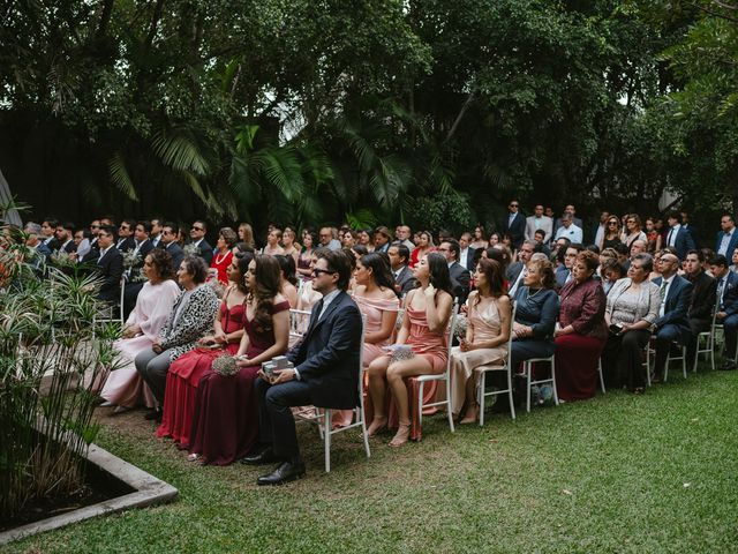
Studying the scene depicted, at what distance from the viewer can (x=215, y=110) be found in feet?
43.2

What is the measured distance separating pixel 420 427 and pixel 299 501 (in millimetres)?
1669

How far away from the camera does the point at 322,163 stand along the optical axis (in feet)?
50.7

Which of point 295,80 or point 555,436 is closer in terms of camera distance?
point 555,436

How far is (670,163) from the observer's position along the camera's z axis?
60.7ft

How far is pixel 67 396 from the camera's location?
187 inches

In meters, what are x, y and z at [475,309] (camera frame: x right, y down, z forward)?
(1.01, 0.31, 6.90)

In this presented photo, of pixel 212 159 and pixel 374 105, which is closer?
pixel 212 159

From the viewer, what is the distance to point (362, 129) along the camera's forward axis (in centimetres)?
1627

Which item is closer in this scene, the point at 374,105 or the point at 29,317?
the point at 29,317

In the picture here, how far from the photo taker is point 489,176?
710 inches

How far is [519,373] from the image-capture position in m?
7.44

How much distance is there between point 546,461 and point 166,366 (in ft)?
10.8

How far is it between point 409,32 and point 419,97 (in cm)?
416

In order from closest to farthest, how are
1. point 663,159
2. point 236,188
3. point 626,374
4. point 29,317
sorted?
point 29,317
point 626,374
point 236,188
point 663,159

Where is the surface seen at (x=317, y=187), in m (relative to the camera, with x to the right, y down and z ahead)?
(-1.08, -1.88, 15.37)

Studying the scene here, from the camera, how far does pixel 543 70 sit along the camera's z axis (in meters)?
16.3

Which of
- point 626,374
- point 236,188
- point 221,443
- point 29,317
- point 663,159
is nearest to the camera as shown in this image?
point 29,317

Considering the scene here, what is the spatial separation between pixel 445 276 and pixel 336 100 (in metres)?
11.5

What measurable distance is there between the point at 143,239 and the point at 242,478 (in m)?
6.80

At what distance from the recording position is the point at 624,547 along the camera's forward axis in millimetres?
4059

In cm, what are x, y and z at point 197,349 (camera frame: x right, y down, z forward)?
(-151, 64, 643)

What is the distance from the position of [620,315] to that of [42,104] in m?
10.1
